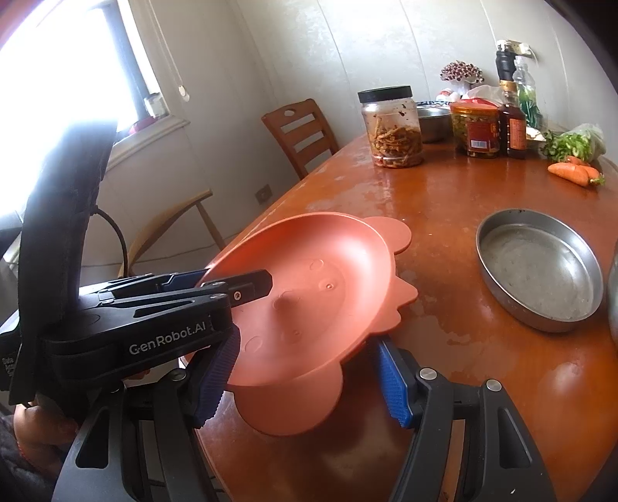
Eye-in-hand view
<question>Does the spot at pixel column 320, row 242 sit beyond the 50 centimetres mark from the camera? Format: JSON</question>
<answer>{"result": false}</answer>
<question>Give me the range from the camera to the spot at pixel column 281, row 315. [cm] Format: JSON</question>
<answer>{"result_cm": 15.6}</answer>
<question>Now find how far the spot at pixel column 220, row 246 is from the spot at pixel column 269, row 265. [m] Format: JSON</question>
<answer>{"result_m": 0.823}</answer>
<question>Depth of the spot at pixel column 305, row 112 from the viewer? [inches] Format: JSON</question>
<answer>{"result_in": 42.2}</answer>
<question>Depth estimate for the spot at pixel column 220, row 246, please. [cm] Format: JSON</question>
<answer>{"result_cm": 94.8}</answer>
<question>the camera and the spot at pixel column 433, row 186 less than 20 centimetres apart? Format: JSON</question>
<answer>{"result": false}</answer>
